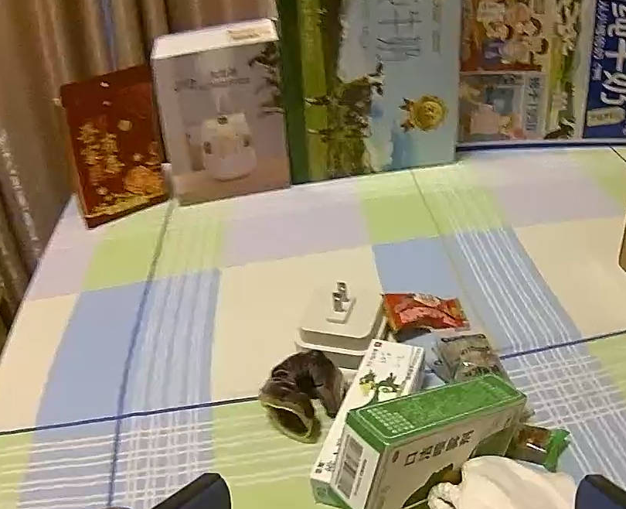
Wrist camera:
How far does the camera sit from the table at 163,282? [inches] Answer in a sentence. I'd estimate 21.3 in.
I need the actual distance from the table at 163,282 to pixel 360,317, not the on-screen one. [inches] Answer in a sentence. My estimate is 8.4 in.
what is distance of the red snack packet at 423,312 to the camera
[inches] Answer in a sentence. That's 17.2 in.
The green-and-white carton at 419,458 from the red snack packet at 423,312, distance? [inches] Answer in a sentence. I get 7.1 in.
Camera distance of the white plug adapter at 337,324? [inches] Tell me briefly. Close to 16.6 in.
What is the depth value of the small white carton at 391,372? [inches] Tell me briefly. Maybe 14.8 in.
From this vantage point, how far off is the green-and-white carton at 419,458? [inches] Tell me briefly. 10.6 in from the camera.
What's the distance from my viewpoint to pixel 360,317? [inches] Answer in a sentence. The depth is 16.8 in.
